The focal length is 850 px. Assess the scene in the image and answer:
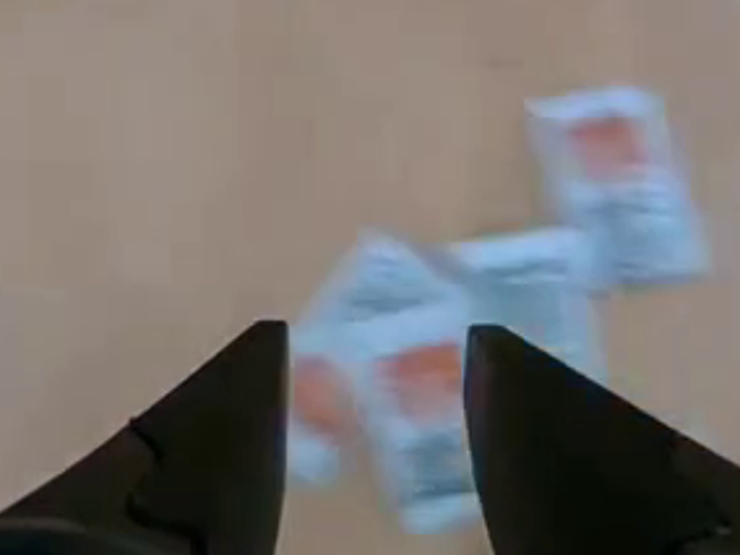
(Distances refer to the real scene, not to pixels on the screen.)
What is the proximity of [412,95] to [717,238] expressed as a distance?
9.1 cm

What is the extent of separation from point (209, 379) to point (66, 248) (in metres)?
0.14

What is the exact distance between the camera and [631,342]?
9.06 inches

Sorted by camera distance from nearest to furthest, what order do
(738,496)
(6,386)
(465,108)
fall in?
(738,496) → (6,386) → (465,108)

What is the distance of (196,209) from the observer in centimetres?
21.6

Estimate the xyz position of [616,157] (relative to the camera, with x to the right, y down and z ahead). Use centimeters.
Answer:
(6.6, -3.3, 23.5)

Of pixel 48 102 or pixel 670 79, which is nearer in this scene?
pixel 48 102

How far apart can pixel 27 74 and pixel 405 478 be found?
0.471 feet

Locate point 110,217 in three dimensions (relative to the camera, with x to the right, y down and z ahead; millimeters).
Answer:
(-67, -15, 213)

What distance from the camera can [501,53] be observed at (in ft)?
0.77

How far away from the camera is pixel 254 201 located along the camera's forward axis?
219 millimetres

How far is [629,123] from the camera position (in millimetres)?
237

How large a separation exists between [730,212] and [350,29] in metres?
0.11

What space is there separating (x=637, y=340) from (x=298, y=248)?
0.301 feet

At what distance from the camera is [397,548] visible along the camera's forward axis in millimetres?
215

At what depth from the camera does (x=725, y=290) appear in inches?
9.28

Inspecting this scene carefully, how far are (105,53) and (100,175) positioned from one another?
3.4 cm

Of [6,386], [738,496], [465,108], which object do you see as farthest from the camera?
[465,108]

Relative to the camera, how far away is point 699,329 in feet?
0.77

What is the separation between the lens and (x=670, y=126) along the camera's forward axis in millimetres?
239

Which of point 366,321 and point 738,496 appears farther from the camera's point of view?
point 366,321

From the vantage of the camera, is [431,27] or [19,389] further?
[431,27]

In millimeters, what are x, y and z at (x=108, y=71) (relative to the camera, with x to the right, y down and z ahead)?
(-70, -55, 216)
